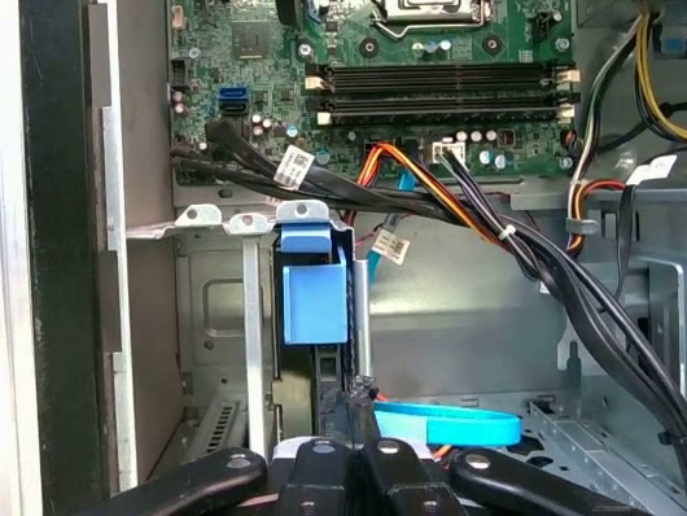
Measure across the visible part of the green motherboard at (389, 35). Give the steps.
Physical size ≈ 24.4 cm
Edges: (170, 35), (570, 35)
Size in pixels = 570 − 170 = 400 px
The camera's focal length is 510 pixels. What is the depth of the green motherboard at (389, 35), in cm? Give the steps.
Depth = focal length × physical size ÷ size in pixels = 510 × 24.4 ÷ 400 = 31.1 cm
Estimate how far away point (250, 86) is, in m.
0.307
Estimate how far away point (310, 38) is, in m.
0.308
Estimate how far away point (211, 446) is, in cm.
25.9
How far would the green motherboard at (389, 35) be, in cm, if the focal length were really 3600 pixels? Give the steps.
Depth = focal length × physical size ÷ size in pixels = 3600 × 24.4 ÷ 400 = 219.6 cm
